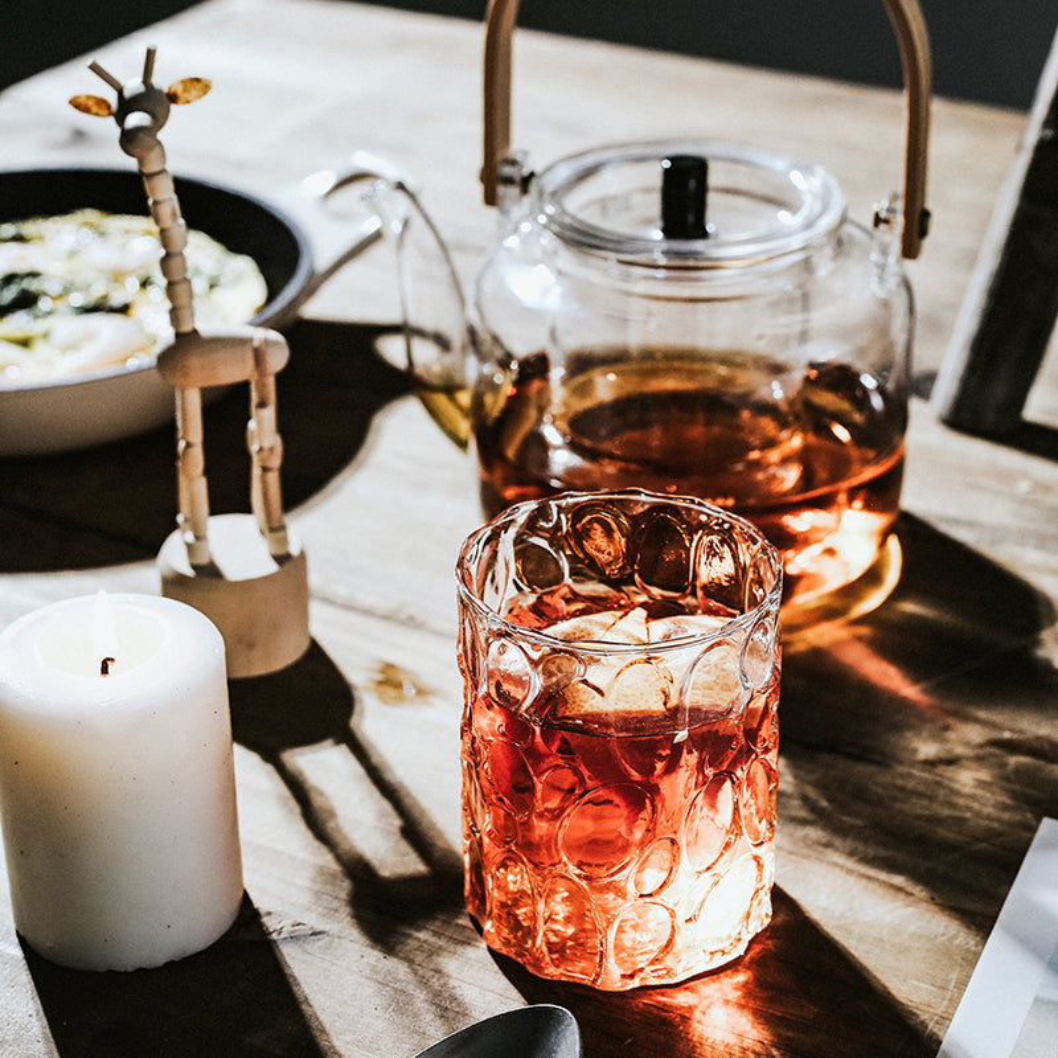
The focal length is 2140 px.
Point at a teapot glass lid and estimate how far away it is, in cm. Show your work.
Position in the image: (688, 204)
Edge pixels: (537, 199), (844, 206)
Apparent span = √((844 - 537)² + (206 - 199)²) = 307 px
True span ≈ 9.4 cm
Depth = focal length × true span / apparent span = 2140 × 9.4 / 307 = 65.5 cm
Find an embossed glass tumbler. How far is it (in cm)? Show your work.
Position in the image: (619, 733)
Edge pixels: (615, 495), (619, 987)
Apparent span = √((619 - 615)² + (987 - 495)²) = 492 px
True span ≈ 11.7 cm
Depth = focal length × true span / apparent span = 2140 × 11.7 / 492 = 50.9 cm
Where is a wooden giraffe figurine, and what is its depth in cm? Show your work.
Position in the image: (197, 365)
Edge pixels: (150, 48), (266, 667)
Apparent span = √((266 - 150)² + (667 - 48)²) = 630 px
True span ≈ 17.4 cm
Depth = focal length × true span / apparent span = 2140 × 17.4 / 630 = 59.1 cm
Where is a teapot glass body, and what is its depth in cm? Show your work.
Position in the image: (696, 348)
Edge pixels: (493, 249), (902, 447)
Apparent span = √((902 - 493)² + (447 - 249)²) = 454 px
True span ≈ 13.9 cm
Depth = focal length × true span / apparent span = 2140 × 13.9 / 454 = 65.5 cm
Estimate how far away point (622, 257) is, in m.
0.616
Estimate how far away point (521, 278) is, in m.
0.667
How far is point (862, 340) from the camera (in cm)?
66.5
